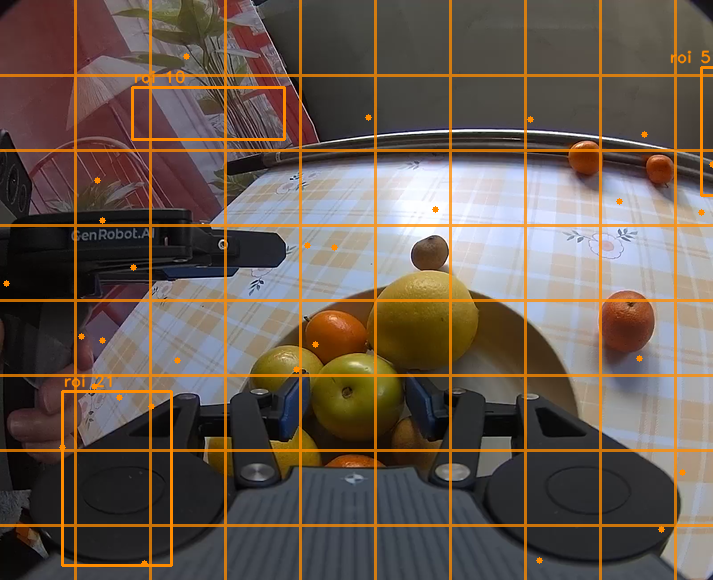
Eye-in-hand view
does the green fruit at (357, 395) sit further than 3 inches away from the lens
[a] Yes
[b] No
a
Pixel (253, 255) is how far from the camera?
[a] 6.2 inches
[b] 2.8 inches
a
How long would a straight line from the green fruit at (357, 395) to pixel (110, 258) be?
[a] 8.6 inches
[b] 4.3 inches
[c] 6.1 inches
b
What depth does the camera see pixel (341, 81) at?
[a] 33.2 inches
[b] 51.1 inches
b
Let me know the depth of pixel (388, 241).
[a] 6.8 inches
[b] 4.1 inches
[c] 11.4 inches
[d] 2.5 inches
c
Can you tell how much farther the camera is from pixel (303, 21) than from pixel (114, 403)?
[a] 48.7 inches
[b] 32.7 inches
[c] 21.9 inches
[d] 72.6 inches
b
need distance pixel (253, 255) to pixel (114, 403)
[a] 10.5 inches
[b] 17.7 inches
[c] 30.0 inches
a
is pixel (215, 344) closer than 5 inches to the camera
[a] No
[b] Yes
a
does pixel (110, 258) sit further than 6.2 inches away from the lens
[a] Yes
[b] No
b
